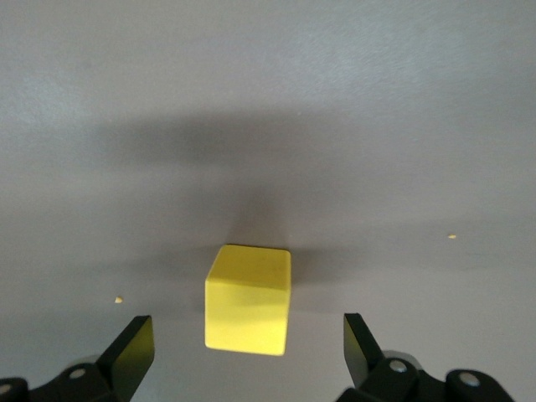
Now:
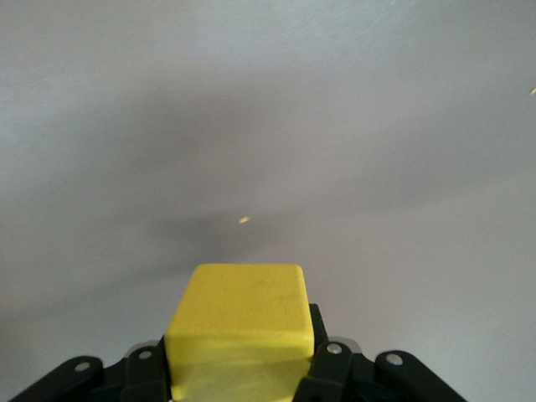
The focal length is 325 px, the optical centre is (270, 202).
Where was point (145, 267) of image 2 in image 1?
[18, 315]
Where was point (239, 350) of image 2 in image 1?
moved
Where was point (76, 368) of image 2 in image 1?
on the gripper
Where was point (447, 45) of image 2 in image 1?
[355, 165]
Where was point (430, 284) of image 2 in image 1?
out of view
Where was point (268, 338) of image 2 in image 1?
moved
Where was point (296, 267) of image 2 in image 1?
moved
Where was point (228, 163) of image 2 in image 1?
[114, 232]
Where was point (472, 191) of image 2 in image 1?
[375, 319]
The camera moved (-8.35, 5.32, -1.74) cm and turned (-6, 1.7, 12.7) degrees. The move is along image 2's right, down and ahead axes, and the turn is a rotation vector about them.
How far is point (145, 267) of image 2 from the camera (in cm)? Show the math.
Match in image 1: (18, 315)
Lens distortion: small
Corrected for the turn = (18, 315) rotated by (6, -1.7, -12.7) degrees = (40, 332)
Disparity in x = 40 - 145 = -105 px
Pixels from centre = 40 - 270 = -230 px
Depth = (focal length * move right - pixels from centre * move ahead) / disparity = (325 * (-8.35) - (-230) * (-1.74)) / (-105) = (-2713.75 - 400.2) / (-105) = -3113.95 / (-105) = 29.7 cm
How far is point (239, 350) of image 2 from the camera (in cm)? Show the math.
Match in image 1: it moved, so can't triangulate
Depth ≈ 10.5 cm
